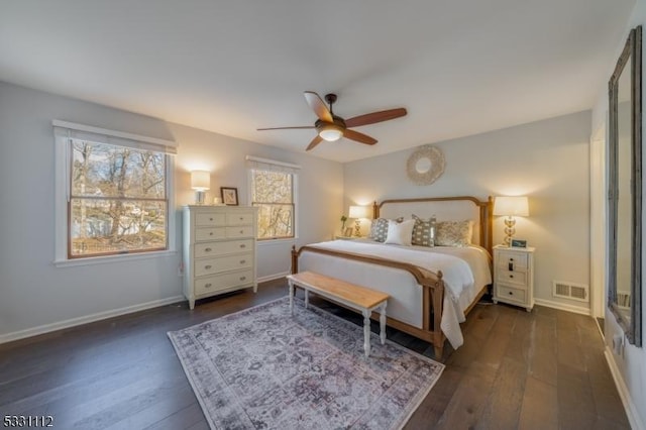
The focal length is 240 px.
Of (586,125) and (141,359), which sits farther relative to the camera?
(586,125)

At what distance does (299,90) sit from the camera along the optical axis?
2402 mm

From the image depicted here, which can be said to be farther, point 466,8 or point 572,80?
point 572,80

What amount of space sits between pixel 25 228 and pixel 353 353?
341 cm

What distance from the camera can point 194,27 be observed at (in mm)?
1611

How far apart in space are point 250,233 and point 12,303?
7.82 feet

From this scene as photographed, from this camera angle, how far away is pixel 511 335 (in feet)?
7.75

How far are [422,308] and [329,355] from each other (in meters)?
0.91

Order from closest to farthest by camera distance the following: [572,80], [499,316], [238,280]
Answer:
[572,80]
[499,316]
[238,280]

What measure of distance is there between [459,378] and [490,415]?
32cm

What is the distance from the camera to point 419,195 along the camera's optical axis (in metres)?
4.30

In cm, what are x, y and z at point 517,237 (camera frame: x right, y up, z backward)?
(271, -32, -332)

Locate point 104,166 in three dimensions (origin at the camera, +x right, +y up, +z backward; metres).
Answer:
(-2.62, 0.59, -2.85)

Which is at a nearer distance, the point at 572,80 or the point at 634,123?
the point at 634,123

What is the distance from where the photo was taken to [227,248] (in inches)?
133

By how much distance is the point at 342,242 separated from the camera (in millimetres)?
3707

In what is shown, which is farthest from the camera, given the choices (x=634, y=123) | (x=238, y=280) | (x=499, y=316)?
(x=238, y=280)

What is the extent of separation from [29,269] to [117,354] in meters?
1.38

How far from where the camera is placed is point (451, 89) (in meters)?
2.36

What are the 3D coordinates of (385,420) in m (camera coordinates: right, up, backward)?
(0.37, -1.22, -1.41)

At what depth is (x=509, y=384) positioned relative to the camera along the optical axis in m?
1.71

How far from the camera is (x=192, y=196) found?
136 inches

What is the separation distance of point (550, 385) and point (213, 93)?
3.79 m
